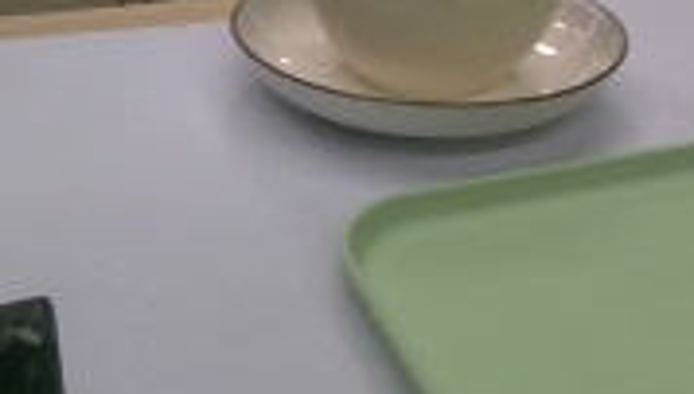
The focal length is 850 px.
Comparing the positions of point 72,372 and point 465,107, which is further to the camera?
point 465,107

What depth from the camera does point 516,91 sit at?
15.38 inches

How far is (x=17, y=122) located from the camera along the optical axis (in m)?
0.373

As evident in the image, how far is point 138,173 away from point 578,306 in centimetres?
17.8

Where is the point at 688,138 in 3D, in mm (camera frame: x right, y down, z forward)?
(153, -26, 380)

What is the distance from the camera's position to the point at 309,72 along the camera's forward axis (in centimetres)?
40.6

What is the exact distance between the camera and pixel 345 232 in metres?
0.283

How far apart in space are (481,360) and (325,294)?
5.9cm

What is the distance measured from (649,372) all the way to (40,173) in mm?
238

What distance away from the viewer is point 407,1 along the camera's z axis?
336 mm

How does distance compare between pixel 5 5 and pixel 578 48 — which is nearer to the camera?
pixel 578 48

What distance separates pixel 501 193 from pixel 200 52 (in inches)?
7.65

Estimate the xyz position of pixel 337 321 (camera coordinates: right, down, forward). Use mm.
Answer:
(-3, 40, 268)

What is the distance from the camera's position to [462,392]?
0.775ft

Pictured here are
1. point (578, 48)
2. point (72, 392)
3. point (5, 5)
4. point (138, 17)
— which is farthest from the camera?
point (5, 5)

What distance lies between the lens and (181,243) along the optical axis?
30.0cm

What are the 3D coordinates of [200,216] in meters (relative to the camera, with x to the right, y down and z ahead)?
(-0.054, 0.008, 0.316)

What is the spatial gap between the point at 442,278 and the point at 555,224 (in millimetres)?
57

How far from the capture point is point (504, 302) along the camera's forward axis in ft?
0.891

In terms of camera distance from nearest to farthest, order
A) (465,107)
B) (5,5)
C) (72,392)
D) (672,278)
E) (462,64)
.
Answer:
(72,392)
(672,278)
(465,107)
(462,64)
(5,5)

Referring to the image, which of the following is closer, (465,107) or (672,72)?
(465,107)

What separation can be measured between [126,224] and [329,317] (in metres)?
0.090

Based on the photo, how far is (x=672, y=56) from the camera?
455 millimetres
